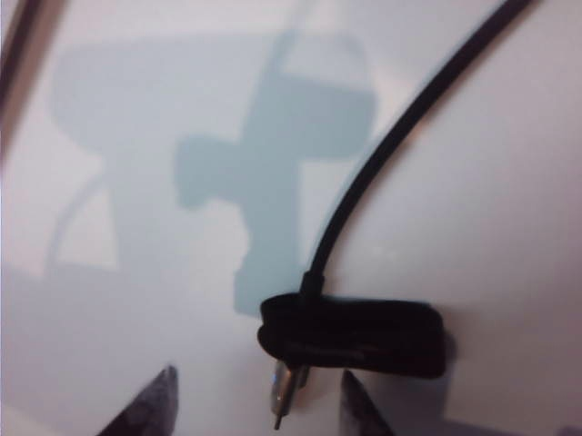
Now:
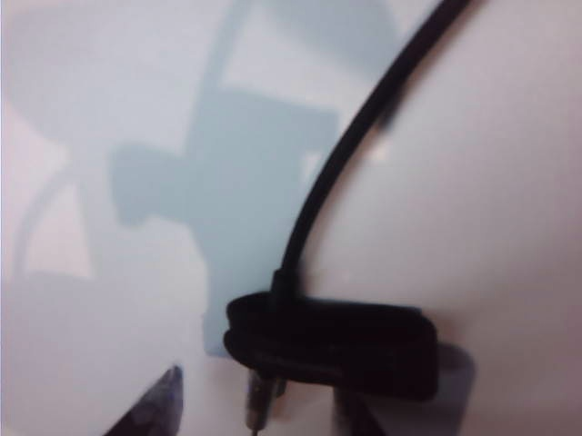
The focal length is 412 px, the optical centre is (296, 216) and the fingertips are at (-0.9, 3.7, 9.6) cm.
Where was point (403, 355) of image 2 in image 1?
[412, 340]
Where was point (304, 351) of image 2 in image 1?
[327, 341]
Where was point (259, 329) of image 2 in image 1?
[289, 321]
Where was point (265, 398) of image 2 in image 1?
[290, 387]
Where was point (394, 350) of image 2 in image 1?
[405, 336]
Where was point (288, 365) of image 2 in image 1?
[316, 352]
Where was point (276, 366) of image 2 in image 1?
[305, 354]
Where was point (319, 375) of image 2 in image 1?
[342, 360]
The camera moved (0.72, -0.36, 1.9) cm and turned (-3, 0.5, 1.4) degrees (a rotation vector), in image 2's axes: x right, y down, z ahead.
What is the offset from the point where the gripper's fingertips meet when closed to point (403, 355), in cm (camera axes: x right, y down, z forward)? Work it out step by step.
Match in image 1: (412, 340)
Lens distortion: small
Without the rotation = (412, 340) rotated by (3, -0.5, -1.4) degrees = (409, 314)
Disparity in y = 314 - 355 = -41 px
Pixels from centre = 314 - 216 = 98 px
Depth = (focal length * move down - pixels from centre * move ahead) / disparity = (412 * (-0.36) - 98 * 1.9) / (-41) = (-148.32 - 186.2) / (-41) = -334.52 / (-41) = 8.2 cm
Right of the camera = (x - centre x) * depth / focal length = (403 - 296) * 8.2 / 412 = 2.1 cm
Down from the camera = (y - centre y) * depth / focal length = (355 - 216) * 8.2 / 412 = 2.8 cm
From the fingertips = (right, down, depth) - fingertips = (2.1, 2.8, 8.2) - (-0.9, 3.7, 9.6) = (3.0, -0.9, -1.4) cm
Is that point where the fingertips would close? maybe
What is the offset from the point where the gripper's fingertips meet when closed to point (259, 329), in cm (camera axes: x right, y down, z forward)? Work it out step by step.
Match in image 1: (289, 321)
Lens distortion: small
Without the rotation = (289, 321) rotated by (3, -0.5, -1.4) degrees = (288, 299)
Disparity in y = 299 - 329 = -30 px
Pixels from centre = 299 - 216 = 83 px
Depth = (focal length * move down - pixels from centre * move ahead) / disparity = (412 * (-0.36) - 83 * 1.9) / (-30) = (-148.32 - 157.7) / (-30) = -306.02 / (-30) = 10.2 cm
Right of the camera = (x - centre x) * depth / focal length = (259 - 296) * 10.2 / 412 = -0.9 cm
Down from the camera = (y - centre y) * depth / focal length = (329 - 216) * 10.2 / 412 = 2.8 cm
From the fingertips = (right, down, depth) - fingertips = (-0.9, 2.8, 10.2) - (-0.9, 3.7, 9.6) = (0.0, -0.9, 0.6) cm
Is that point where the fingertips would close? maybe
